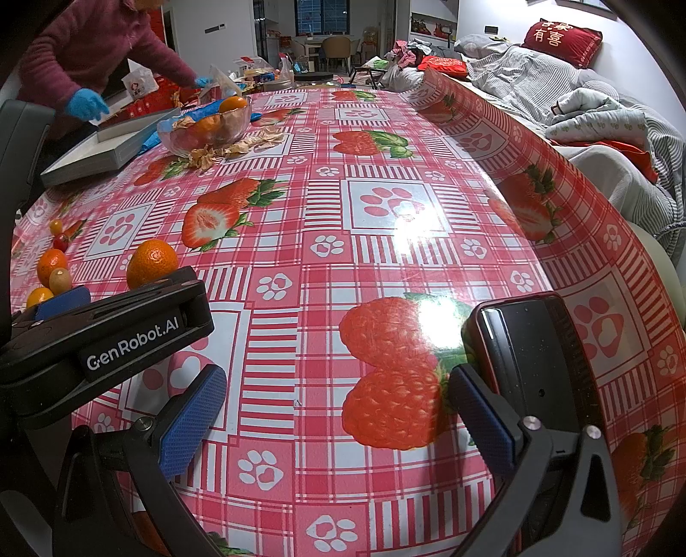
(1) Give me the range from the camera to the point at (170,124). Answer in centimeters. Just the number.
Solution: 11.9
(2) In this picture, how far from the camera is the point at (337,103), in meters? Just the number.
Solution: 0.179
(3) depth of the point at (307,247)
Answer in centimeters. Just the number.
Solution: 7.6
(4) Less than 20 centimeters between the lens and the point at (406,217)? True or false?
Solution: True
